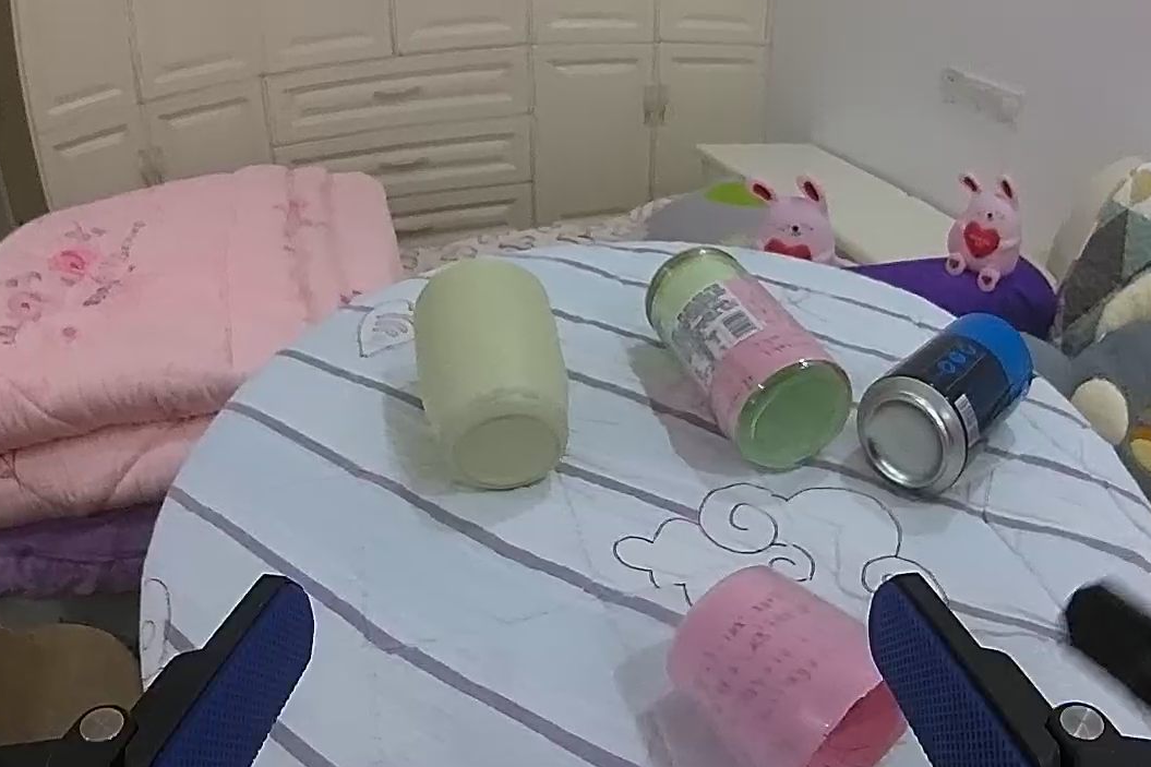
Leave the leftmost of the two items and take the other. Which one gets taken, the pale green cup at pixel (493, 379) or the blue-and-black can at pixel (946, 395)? the blue-and-black can
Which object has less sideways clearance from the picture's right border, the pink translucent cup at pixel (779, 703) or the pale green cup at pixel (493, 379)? the pink translucent cup
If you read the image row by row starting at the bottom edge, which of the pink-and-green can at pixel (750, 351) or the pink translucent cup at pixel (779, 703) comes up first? the pink translucent cup
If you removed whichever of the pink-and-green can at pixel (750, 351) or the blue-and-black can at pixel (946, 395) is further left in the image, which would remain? the blue-and-black can
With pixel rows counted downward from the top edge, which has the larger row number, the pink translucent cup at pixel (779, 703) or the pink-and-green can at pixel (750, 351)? the pink translucent cup
